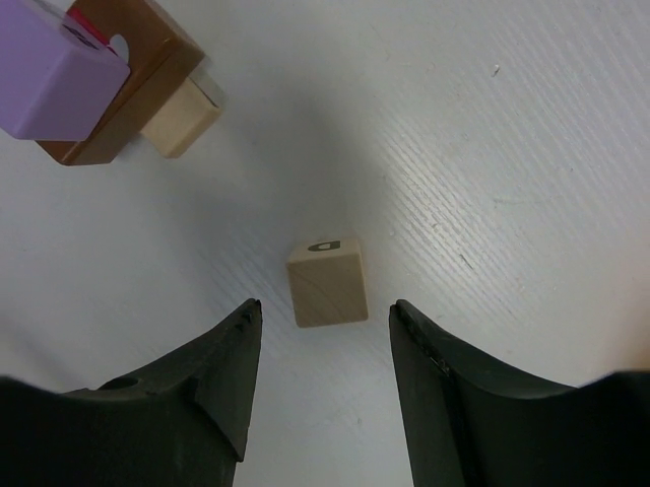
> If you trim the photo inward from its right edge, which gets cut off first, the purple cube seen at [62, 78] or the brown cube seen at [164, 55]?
the brown cube
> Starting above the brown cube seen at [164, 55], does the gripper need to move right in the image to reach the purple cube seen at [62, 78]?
no
